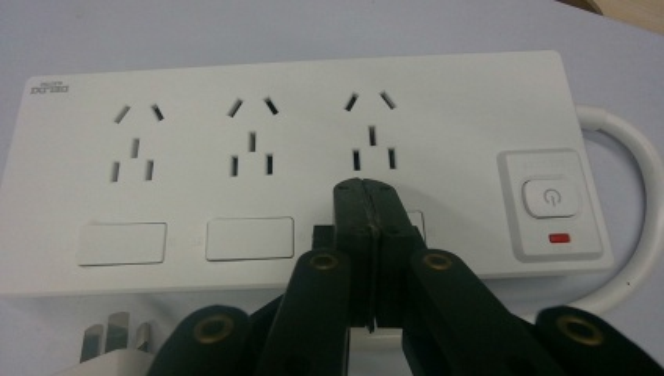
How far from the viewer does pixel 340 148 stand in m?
0.125

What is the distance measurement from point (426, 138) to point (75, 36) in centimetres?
18.2

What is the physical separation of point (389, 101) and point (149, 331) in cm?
12.9

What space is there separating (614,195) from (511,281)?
2.33 inches

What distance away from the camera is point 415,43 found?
0.545ft

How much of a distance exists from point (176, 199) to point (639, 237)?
0.594 ft

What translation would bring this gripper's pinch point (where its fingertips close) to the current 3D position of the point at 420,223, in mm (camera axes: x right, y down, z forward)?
(22, 6, 5)

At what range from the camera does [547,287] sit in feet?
0.431

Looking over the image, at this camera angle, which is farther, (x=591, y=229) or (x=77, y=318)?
(x=77, y=318)

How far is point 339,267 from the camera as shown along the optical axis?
0.071m

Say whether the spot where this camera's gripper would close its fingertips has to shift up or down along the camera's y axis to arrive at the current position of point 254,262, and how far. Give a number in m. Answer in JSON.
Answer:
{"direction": "down", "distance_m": 0.019}

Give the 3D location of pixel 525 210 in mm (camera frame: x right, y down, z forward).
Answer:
(67, 8, 116)

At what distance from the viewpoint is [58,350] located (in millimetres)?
130

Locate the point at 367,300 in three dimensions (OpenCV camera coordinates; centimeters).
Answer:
(0.8, 2.6, 8.0)

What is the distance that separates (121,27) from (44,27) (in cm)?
4.0

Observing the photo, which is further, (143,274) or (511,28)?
(511,28)

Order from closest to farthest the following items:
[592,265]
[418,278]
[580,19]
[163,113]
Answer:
[418,278]
[592,265]
[163,113]
[580,19]

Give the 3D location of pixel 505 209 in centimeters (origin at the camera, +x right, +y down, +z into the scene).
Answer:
(6.0, 0.8, 11.8)

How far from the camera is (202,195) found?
0.399ft

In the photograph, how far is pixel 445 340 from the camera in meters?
0.055

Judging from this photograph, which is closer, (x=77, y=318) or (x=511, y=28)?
(x=77, y=318)

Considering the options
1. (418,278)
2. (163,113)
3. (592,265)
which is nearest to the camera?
(418,278)

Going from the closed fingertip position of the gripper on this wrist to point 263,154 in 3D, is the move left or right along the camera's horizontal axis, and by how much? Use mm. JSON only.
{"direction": "left", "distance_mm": 34}

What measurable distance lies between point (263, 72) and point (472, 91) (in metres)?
0.082

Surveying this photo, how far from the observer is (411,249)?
7.5 centimetres

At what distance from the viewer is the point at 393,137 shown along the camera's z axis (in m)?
0.126

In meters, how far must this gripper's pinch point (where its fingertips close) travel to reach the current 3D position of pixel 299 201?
0.022
